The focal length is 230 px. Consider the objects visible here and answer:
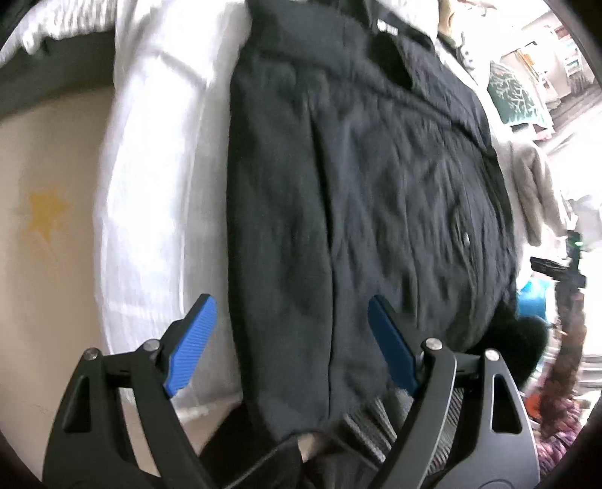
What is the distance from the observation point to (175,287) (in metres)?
0.16

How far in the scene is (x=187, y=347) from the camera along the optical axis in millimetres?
77

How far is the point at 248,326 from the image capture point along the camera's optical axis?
0.523 ft

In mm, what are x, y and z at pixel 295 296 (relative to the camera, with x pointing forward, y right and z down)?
(167, 2, 41)

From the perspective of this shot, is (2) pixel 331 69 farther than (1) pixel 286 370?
Yes

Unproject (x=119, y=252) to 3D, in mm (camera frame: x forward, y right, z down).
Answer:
(134, -125, 9)

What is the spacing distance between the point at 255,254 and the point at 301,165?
0.248 feet

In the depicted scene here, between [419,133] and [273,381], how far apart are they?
0.33 meters

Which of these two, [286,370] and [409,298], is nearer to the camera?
[286,370]

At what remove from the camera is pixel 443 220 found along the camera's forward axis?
0.24 meters

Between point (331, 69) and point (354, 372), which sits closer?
point (354, 372)

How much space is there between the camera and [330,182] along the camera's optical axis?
6.87 inches

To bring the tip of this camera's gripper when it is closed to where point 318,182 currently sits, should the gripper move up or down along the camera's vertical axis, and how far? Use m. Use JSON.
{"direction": "up", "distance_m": 0.079}

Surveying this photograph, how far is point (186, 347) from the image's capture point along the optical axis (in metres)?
0.07

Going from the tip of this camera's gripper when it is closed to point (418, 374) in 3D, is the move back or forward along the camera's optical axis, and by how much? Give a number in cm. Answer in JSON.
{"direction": "back", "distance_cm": 7.0}

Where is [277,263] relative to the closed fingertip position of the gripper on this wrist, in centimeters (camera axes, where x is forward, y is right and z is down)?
(3.8, -1.1, -1.8)

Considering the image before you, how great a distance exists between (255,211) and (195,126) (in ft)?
0.31

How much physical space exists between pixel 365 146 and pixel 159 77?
22.4cm

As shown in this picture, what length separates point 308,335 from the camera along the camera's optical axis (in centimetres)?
16.4

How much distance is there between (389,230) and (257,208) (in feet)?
0.39

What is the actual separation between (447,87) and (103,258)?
618 millimetres

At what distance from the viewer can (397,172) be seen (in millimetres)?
213

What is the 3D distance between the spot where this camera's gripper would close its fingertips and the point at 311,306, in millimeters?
41

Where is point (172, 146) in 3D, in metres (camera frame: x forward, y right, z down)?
(0.161, -0.098, -0.077)

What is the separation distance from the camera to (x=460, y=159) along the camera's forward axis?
0.29 m
